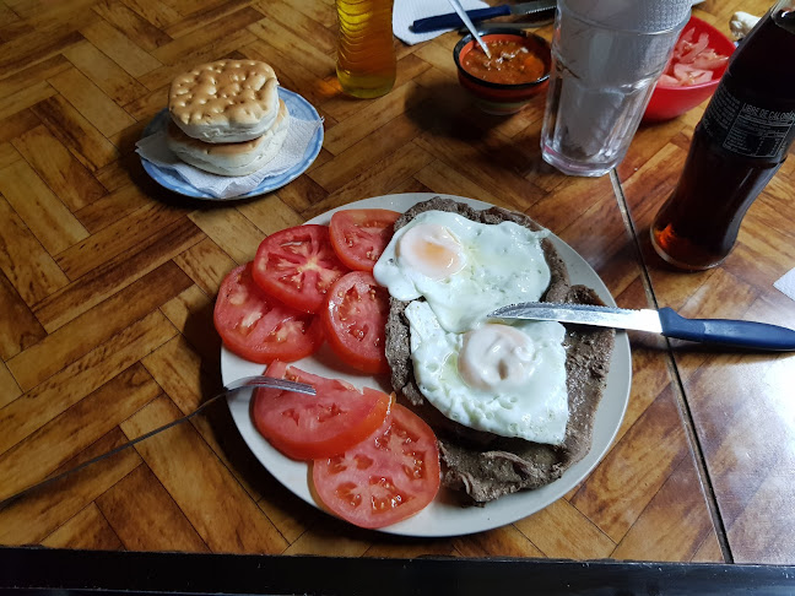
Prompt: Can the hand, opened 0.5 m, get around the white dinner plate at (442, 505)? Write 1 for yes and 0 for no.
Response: 1

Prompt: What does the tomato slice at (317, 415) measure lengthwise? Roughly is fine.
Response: approximately 0.09 m

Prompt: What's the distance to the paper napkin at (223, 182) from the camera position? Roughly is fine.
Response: approximately 0.68 m

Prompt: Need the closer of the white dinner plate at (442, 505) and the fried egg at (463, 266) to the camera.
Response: the white dinner plate

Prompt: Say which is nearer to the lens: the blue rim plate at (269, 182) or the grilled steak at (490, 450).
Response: the grilled steak

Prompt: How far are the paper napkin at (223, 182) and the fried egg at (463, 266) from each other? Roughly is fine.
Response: approximately 0.23 m

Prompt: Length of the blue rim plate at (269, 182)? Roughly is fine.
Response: approximately 0.16 m

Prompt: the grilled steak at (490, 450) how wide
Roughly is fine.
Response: approximately 0.14 m

